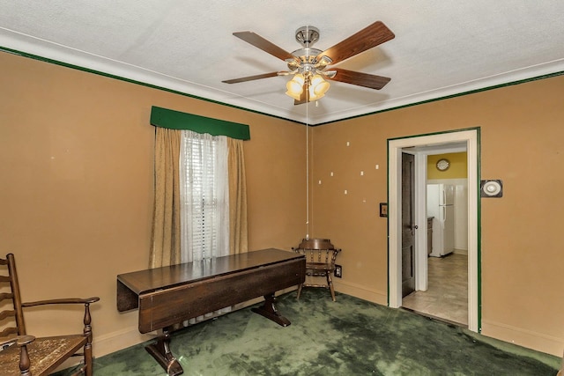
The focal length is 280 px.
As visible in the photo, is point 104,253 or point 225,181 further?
point 225,181

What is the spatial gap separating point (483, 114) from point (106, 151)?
3539 mm

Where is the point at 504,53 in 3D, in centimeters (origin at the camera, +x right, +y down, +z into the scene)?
(172, -104, 218)

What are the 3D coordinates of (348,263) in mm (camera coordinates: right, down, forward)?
(907, 1034, 3838)

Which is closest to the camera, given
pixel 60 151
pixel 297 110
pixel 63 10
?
pixel 63 10

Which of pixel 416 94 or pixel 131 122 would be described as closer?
pixel 131 122

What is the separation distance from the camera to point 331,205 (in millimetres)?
4020

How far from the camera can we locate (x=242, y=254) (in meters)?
3.23

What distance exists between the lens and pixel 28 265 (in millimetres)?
2068

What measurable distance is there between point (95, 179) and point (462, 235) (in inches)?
276

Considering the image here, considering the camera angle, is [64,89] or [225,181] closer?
[64,89]

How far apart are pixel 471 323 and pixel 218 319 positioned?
8.53 feet

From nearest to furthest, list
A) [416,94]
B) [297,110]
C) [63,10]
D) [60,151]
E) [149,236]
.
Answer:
[63,10] < [60,151] < [149,236] < [416,94] < [297,110]

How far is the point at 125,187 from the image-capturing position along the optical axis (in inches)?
98.8

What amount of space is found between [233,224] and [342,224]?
5.12 feet

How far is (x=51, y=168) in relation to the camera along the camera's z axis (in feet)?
7.09

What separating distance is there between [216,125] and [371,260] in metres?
2.52

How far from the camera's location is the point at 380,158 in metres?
3.54

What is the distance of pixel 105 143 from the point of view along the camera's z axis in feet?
7.90

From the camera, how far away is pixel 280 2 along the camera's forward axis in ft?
5.20

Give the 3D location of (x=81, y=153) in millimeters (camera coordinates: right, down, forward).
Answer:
(-1634, -280, 2293)

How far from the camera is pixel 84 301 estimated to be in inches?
77.5

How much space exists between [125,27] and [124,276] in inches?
74.4
